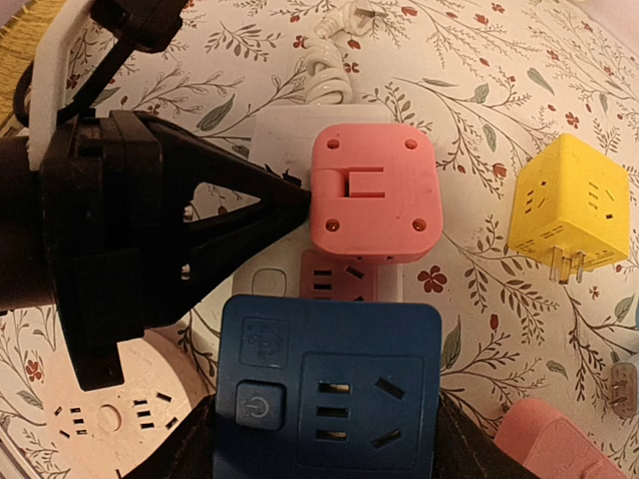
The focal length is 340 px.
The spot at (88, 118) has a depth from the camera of 89 millimeters.
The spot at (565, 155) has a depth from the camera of 151 millimeters.
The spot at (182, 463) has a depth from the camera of 61 millimeters.
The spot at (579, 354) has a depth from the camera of 178 millimeters.
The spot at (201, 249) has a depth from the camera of 126 millimeters.
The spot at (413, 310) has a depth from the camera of 84 millimeters.
